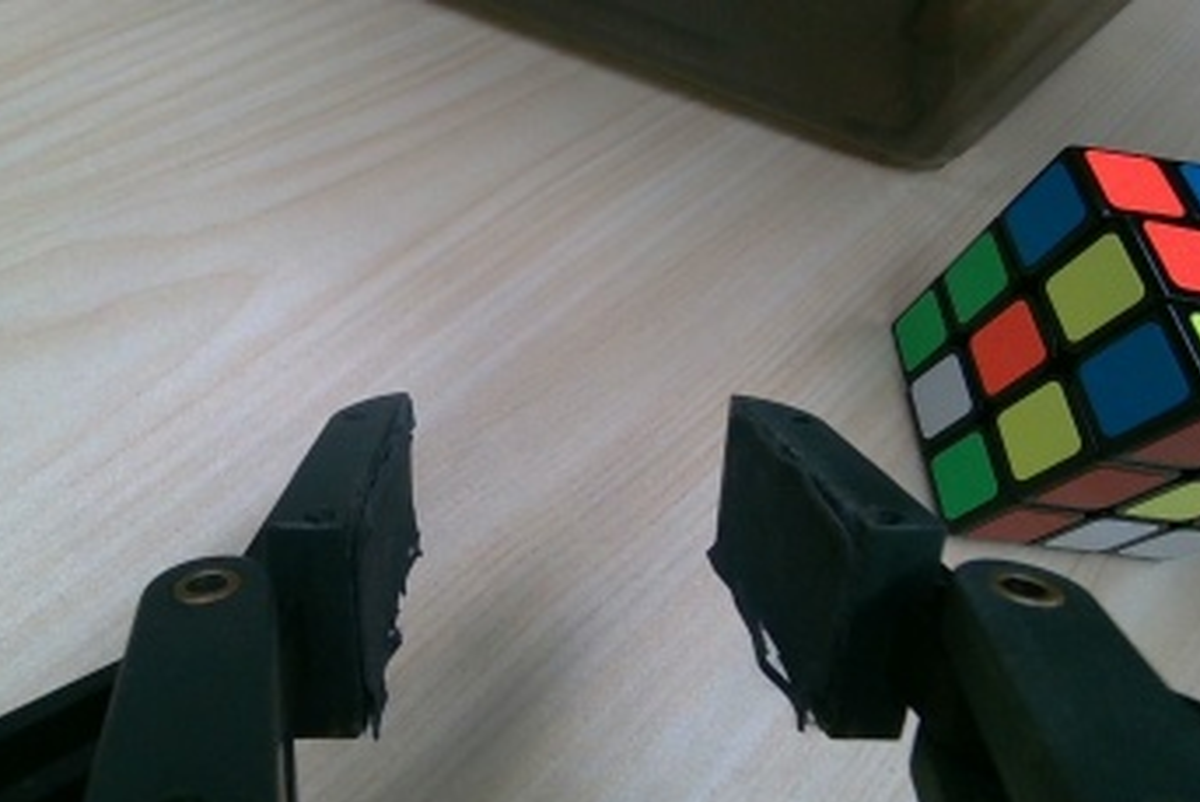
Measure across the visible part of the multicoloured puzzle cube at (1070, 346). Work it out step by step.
True size ~ 8.0 cm
Edge pixels: (1070, 148), (1070, 548)
Apparent size = 548 - 148 = 400 px
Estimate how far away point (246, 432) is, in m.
0.146
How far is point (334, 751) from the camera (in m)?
0.123
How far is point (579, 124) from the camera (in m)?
0.203
